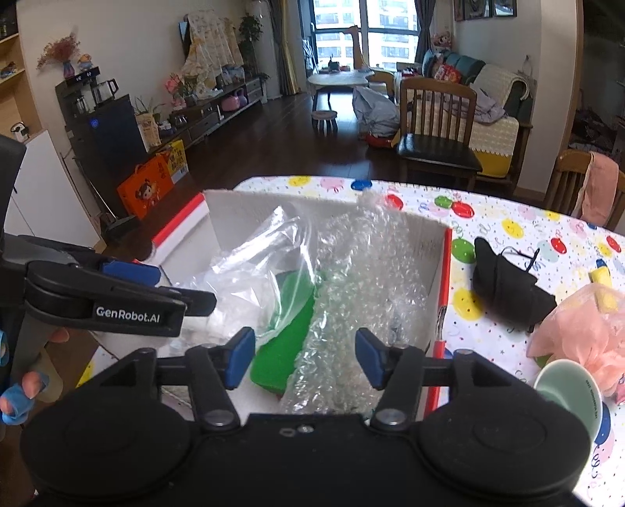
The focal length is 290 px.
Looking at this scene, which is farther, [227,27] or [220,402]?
[227,27]

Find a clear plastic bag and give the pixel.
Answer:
(254, 265)

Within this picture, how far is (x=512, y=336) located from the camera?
0.847 feet

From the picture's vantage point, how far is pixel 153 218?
1.846 m

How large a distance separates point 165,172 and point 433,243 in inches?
89.85

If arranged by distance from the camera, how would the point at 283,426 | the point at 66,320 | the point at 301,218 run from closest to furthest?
the point at 283,426 < the point at 66,320 < the point at 301,218

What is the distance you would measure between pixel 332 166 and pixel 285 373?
6.779ft

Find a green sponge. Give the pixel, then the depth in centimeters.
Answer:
[289,335], 22.7 centimeters

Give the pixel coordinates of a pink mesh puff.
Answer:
(577,335)

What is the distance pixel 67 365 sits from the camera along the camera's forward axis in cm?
104.1

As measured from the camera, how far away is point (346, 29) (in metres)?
3.202

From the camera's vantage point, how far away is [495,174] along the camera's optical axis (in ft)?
4.920

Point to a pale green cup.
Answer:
[570, 394]

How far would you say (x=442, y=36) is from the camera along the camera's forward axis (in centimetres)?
277.3

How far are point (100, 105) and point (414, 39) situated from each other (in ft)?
13.869

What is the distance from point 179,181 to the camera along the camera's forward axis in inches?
87.23

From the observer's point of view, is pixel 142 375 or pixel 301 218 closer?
pixel 142 375

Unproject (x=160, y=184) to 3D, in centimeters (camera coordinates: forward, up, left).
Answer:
(199.6, 63.4, 112.7)

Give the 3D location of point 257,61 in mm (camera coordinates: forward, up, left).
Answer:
(3444, 2985, 719)

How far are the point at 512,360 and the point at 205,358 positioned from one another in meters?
0.299

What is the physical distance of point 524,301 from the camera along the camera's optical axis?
0.247 metres
